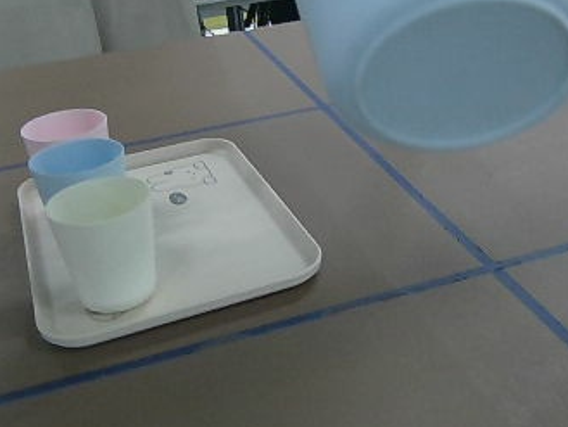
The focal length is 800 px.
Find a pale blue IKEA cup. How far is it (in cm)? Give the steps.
Pixel: (64, 163)
Edge pixels: (32, 179), (124, 147)
Size in pixels = √((124 - 32)² + (179 - 147)²) = 97 px
True size ≈ 7.8 cm
Depth = focal length × true size / size in pixels = 800 × 7.8 / 97 = 64.3 cm
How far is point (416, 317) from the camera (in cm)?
57.1
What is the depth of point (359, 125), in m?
0.28
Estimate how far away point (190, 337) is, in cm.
57.0
